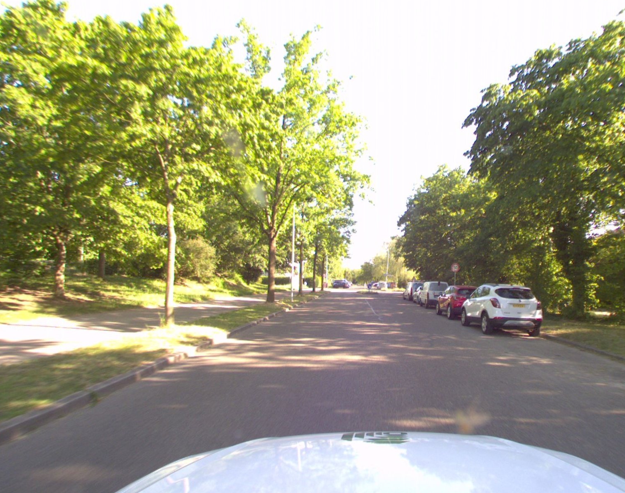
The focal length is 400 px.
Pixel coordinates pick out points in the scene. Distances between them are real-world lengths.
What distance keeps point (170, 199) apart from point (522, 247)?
1446 cm

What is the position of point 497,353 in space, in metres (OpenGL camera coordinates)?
(4.15, -2.37, -8.38)

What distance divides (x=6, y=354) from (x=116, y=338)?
6.47 ft

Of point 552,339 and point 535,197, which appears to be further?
point 535,197

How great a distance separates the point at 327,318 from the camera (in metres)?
16.9

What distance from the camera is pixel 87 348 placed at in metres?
8.68

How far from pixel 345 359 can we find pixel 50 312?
11.9 m

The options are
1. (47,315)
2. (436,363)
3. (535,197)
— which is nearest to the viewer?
(436,363)

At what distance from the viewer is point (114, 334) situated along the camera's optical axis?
11.0m

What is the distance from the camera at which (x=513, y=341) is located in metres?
10.5

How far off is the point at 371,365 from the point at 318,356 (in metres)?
1.47

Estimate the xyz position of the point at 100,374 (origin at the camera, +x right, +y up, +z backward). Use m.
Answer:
(-3.09, -1.91, -6.36)

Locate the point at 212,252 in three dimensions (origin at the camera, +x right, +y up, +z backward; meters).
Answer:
(-7.37, -0.51, -32.44)

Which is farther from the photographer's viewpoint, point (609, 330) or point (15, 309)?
point (15, 309)

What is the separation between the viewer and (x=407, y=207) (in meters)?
47.2

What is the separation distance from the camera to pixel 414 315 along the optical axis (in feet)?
60.8

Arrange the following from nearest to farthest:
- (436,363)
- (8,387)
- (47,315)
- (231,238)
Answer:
(8,387) < (436,363) < (47,315) < (231,238)

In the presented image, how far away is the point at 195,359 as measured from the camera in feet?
27.4

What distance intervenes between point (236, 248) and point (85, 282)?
15.6 m

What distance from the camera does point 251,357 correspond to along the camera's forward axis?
8389 mm

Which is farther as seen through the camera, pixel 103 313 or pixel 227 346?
pixel 103 313

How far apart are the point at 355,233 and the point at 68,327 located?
4016 cm

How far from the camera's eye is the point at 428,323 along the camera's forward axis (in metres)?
15.0
